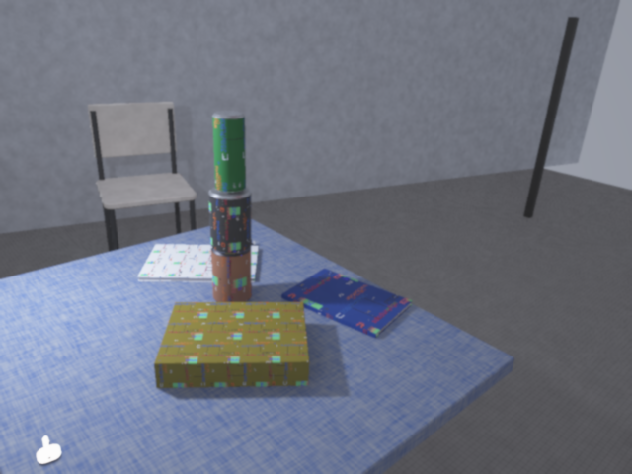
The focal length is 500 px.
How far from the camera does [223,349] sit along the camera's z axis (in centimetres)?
75.8

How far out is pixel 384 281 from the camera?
8.986ft

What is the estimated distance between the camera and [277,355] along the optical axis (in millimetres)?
751

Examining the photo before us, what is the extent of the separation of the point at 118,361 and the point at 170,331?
92mm

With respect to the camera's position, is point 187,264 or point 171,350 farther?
point 187,264

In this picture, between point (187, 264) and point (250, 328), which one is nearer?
point (250, 328)

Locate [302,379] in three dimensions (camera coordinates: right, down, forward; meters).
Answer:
(-0.020, 0.212, 0.751)

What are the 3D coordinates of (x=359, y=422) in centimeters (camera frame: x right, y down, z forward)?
(6.0, 25.5, 69.4)

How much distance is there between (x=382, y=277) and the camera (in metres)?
2.780

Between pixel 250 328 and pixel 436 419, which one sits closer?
pixel 436 419

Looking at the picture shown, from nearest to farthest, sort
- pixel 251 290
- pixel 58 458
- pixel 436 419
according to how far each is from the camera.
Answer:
pixel 58 458 < pixel 436 419 < pixel 251 290

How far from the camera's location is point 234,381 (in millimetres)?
743

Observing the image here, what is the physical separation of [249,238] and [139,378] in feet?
0.983

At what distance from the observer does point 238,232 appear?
2.917 ft

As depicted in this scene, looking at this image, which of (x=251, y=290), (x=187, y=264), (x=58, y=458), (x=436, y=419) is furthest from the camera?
(x=187, y=264)

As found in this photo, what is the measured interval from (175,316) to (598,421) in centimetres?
170.3

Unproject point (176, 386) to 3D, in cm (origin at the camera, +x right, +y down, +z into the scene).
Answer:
(-20.5, 21.9, 73.9)

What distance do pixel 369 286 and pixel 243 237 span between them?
11.32 inches

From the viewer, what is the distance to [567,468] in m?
1.636

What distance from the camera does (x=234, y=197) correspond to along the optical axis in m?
0.863

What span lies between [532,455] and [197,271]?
1.327 meters

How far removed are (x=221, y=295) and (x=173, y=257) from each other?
0.730ft

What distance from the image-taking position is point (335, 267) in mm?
1120
